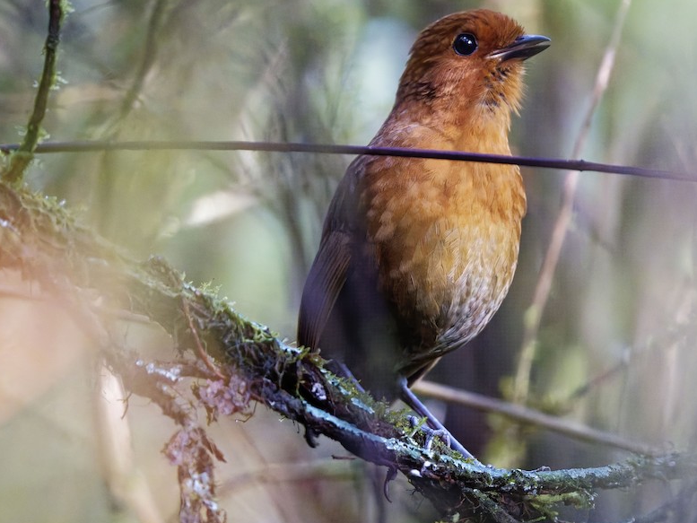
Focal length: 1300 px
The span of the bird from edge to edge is 85 millimeters.
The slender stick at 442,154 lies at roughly 483 millimeters from the camera.
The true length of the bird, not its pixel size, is 180 millimeters.
